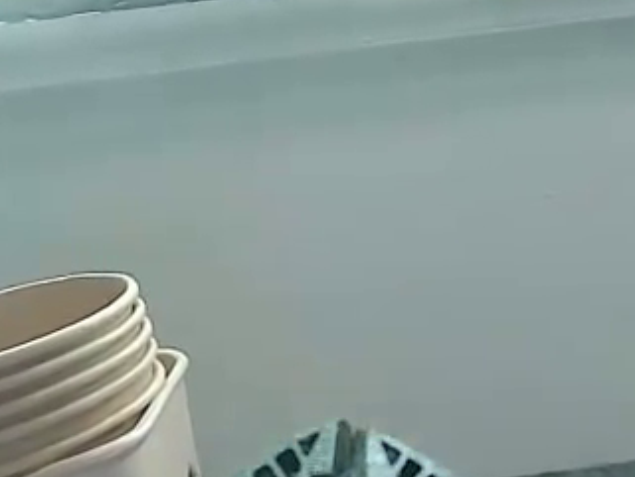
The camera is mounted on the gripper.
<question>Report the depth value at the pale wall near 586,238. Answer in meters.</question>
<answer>0.455 meters</answer>
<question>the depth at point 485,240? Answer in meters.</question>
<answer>0.459 meters</answer>
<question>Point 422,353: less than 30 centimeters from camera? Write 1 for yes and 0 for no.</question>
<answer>0</answer>
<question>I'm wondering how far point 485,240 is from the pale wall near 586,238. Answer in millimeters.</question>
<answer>53 millimeters</answer>
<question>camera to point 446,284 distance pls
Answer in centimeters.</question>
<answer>46.6 centimeters</answer>
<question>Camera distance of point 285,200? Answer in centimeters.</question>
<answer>46.2 centimeters</answer>
